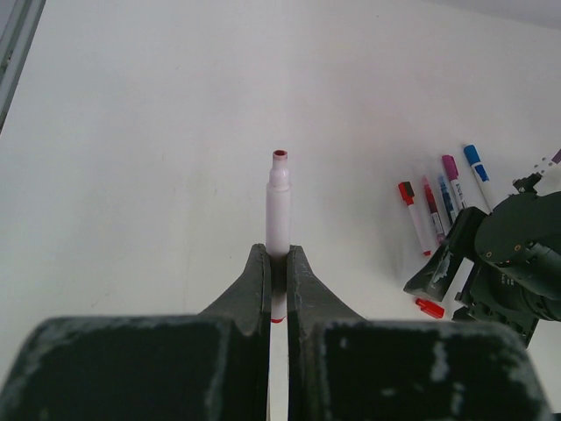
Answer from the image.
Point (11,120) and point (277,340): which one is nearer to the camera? Looks like point (277,340).
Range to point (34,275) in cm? Maybe 34.4 centimeters.
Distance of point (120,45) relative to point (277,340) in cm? 51.6 centimeters
